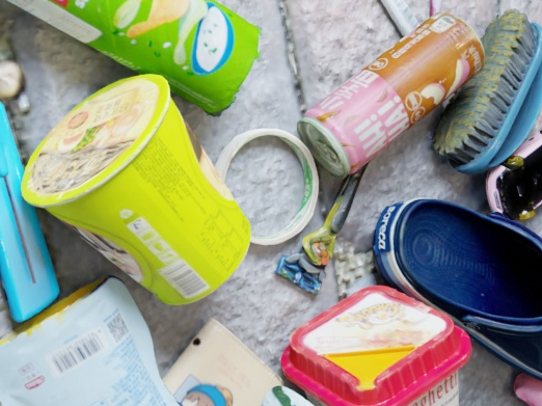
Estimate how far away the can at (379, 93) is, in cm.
71.7
